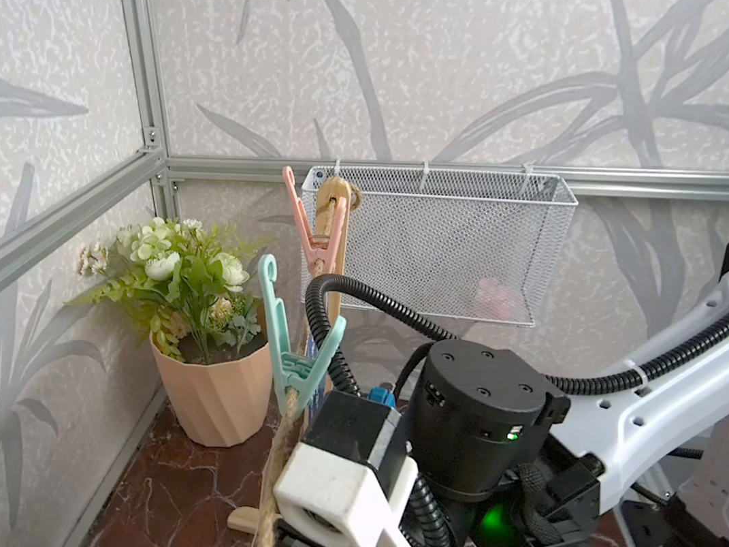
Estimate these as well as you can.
i need the depth for the surface at 727,232
Answer:
78.1 cm
Depth estimate for the surface at 56,485, please.
Answer:
52.6 cm
Which has the larger distance to the camera, the surface at 717,409 or the surface at 474,75?
Answer:
The surface at 474,75
what depth is the surface at 152,372 at
Answer:
78.4 cm
camera to the surface at 707,128 distance pls
Answer:
72.4 cm
The surface at 154,74: more than 200 cm from the lens or not? Answer yes or no.
Answer:
No
